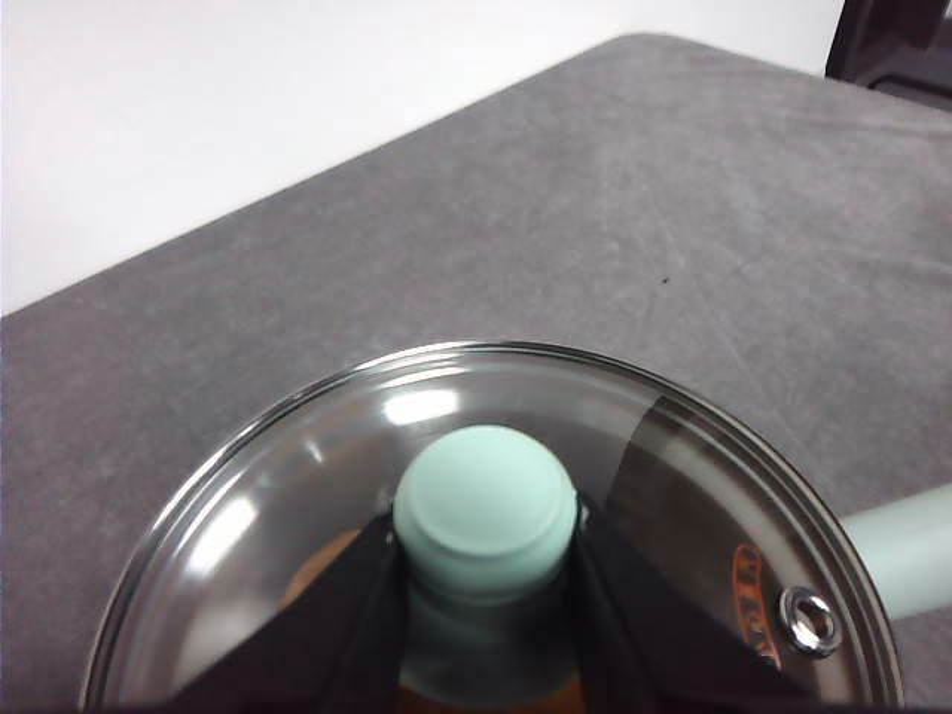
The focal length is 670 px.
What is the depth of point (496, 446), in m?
0.117
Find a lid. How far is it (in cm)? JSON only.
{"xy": [716, 509], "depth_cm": 16.6}
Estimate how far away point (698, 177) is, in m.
0.532
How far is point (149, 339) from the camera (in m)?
0.415
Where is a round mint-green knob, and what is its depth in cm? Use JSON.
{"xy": [484, 505], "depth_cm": 10.7}
